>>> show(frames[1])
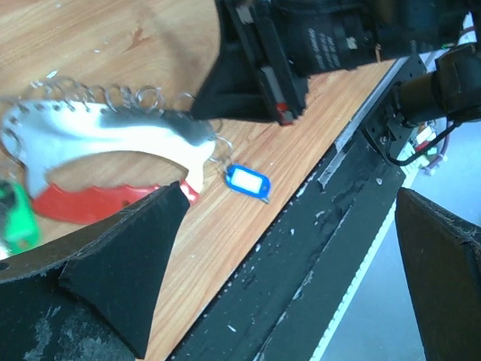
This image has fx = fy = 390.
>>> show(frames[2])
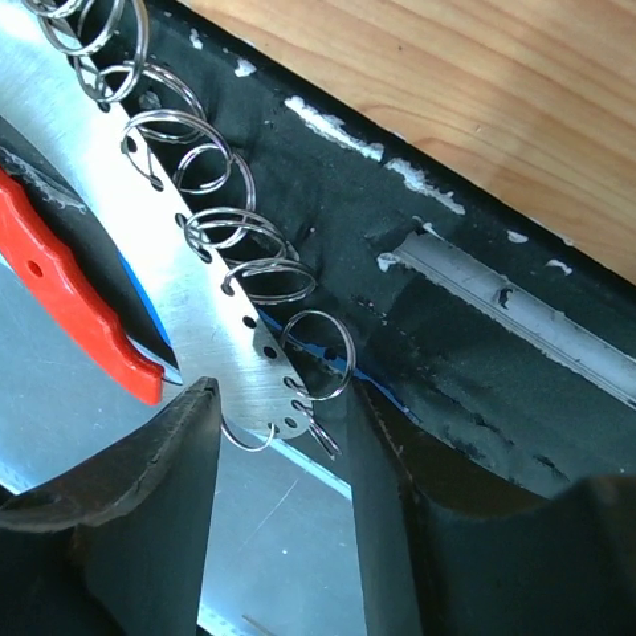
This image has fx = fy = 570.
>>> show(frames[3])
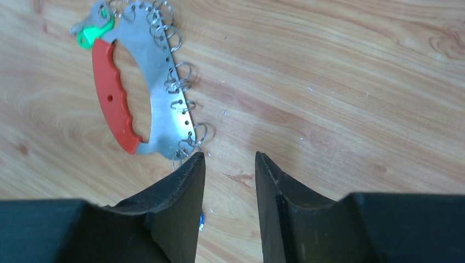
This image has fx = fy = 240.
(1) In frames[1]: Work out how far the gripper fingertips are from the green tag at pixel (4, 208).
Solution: roughly 8.0 inches
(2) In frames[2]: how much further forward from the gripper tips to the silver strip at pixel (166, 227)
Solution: roughly 0.9 inches
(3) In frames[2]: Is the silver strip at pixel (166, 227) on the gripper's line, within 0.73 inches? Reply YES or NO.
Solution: NO
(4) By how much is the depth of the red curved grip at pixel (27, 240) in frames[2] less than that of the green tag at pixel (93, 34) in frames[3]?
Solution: 2.5 inches
